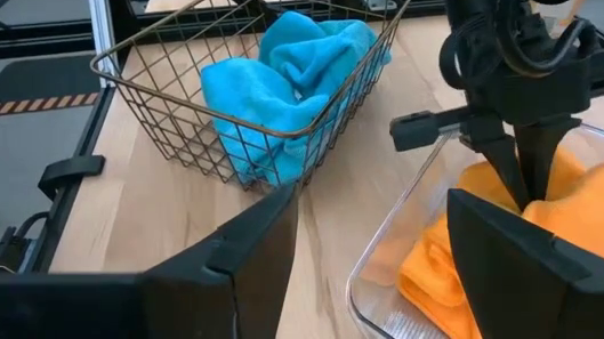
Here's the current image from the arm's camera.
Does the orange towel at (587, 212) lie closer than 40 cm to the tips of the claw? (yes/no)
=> Yes
